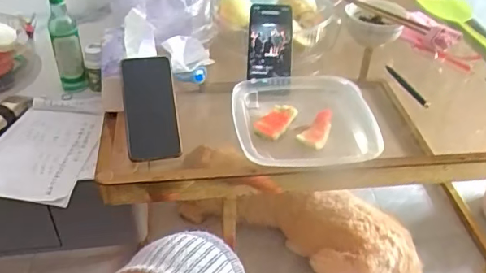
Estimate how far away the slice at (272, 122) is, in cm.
73.5
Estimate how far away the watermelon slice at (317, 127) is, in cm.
71.5
